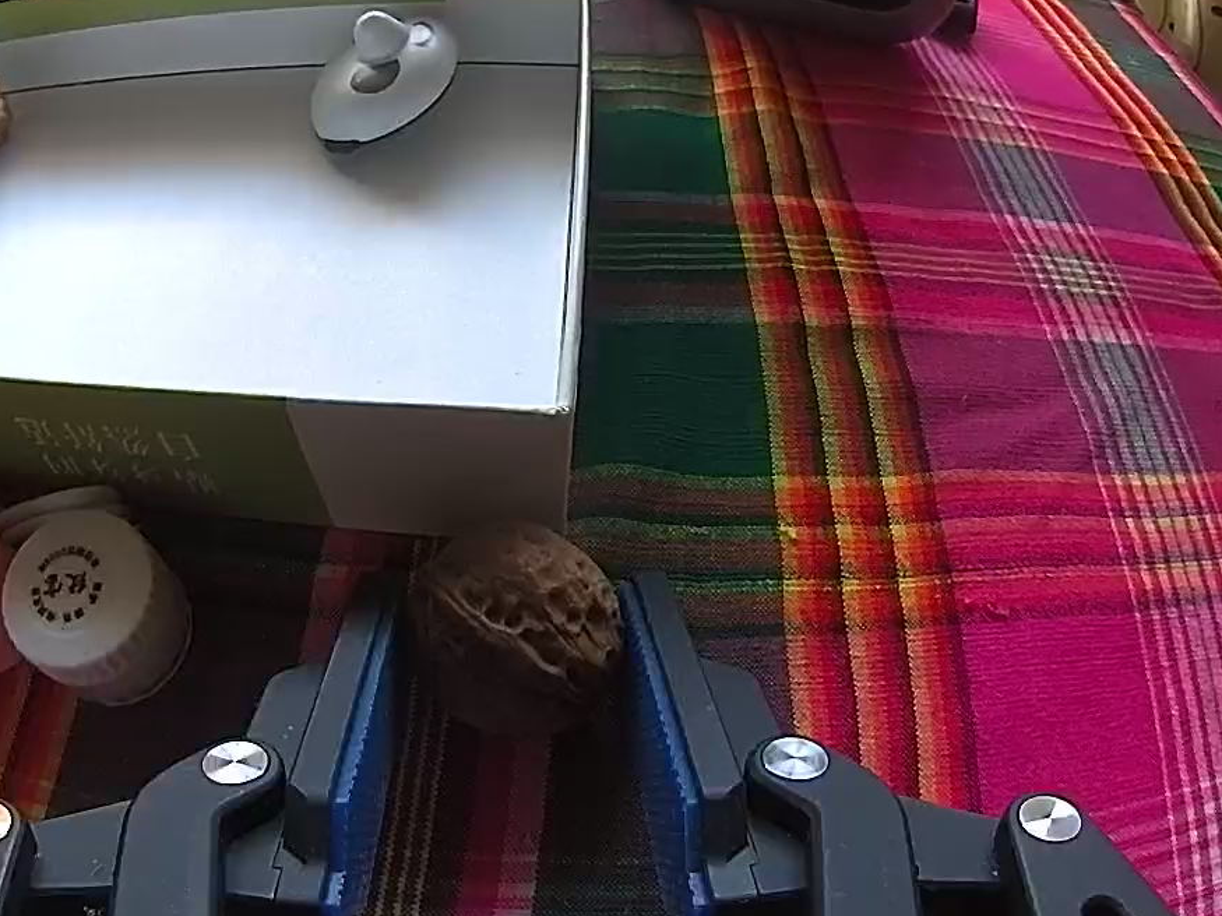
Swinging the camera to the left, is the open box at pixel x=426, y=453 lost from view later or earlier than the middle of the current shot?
later
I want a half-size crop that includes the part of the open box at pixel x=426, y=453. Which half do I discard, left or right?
right
